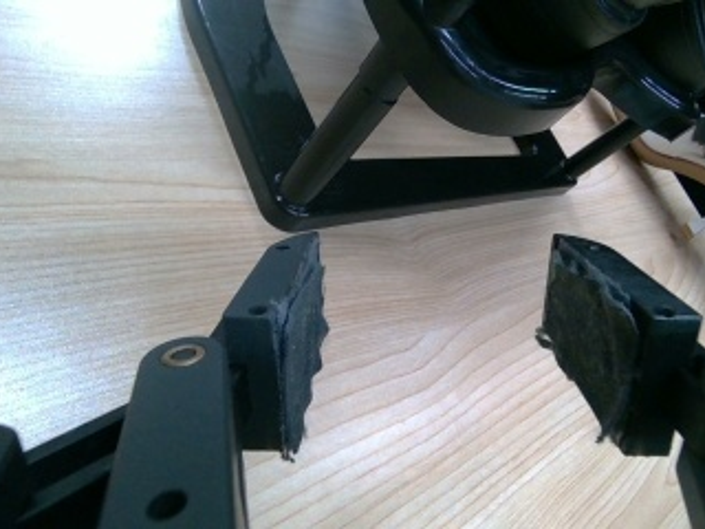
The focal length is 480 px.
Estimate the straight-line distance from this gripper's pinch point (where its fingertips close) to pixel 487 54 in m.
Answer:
0.077

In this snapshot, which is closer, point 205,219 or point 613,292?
point 613,292

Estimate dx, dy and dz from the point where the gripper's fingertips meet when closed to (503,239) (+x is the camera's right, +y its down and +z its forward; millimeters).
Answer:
(76, -18, 181)

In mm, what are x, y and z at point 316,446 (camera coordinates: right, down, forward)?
(-13, 65, 171)

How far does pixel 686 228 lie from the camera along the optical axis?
0.470 m

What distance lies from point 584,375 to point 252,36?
0.712 feet

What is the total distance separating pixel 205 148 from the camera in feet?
0.672

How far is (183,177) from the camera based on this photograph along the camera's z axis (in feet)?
0.634

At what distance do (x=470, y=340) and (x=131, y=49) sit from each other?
0.201 meters

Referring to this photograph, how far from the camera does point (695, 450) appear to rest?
64 millimetres

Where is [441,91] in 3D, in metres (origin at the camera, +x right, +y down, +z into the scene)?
(0.027, -0.052, 0.142)

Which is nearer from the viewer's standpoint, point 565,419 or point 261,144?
point 261,144

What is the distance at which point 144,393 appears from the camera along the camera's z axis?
6.2 cm

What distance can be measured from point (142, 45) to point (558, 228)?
10.89 inches

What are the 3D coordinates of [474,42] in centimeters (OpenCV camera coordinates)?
(3.7, -6.6, 14.0)

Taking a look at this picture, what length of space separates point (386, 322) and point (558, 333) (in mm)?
120

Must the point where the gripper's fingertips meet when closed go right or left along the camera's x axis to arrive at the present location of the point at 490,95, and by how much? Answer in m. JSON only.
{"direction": "right", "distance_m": 0.024}

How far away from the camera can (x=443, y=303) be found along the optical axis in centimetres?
23.8

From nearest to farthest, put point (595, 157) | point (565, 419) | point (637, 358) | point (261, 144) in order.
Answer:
point (637, 358)
point (261, 144)
point (565, 419)
point (595, 157)

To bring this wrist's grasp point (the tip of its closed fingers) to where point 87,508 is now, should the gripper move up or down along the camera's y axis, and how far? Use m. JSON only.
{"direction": "down", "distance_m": 0.028}

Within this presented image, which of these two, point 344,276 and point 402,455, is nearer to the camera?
point 402,455

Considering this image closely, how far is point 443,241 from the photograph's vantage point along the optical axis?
0.853 ft

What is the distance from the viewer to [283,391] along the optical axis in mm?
77

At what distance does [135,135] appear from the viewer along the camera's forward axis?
19.1 cm

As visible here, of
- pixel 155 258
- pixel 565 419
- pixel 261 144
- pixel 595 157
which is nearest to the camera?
pixel 155 258

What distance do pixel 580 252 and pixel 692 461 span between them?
1.57 inches

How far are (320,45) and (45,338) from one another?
214mm
